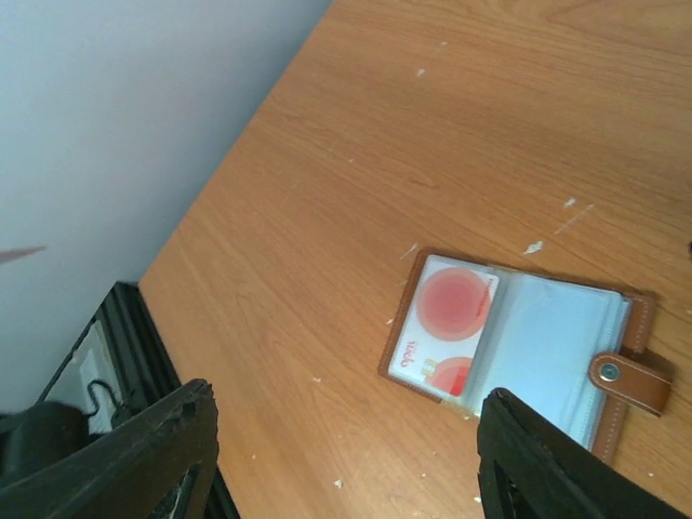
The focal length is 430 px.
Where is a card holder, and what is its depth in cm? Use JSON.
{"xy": [558, 341], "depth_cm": 24.9}
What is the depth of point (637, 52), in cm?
29.1
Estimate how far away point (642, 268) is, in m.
0.247
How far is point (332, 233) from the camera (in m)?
0.410
